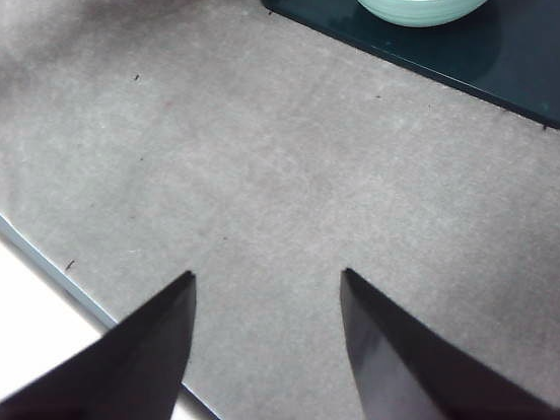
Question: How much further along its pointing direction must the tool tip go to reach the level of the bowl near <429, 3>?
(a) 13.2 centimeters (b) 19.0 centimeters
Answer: (b) 19.0 centimeters

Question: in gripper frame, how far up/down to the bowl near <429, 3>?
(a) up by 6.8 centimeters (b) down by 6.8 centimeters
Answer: (a) up by 6.8 centimeters

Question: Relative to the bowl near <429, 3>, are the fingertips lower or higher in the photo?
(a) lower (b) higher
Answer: (a) lower

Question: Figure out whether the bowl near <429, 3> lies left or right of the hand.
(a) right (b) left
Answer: (a) right

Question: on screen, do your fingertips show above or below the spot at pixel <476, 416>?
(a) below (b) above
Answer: (b) above

